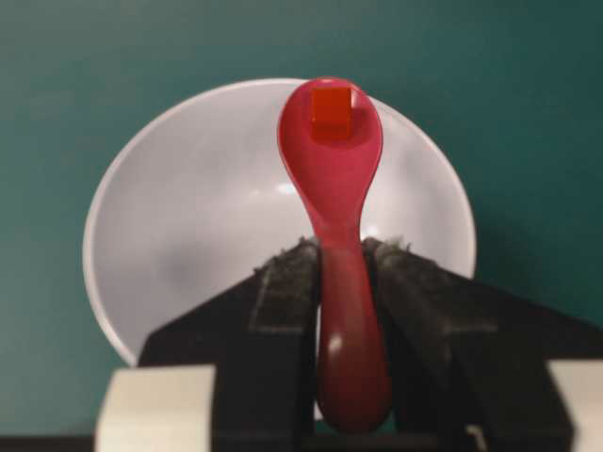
**I'm checking: the spot at (30, 65) further than 300 mm from the camera?**
Yes

**Which object lies further away from the lens, the spot at (208, 149) or the spot at (37, 168)?**
The spot at (37, 168)

**the depth at the spot at (566, 179)?**
331 mm

**how far away is the spot at (415, 206) from the camera in this shot**
278 mm

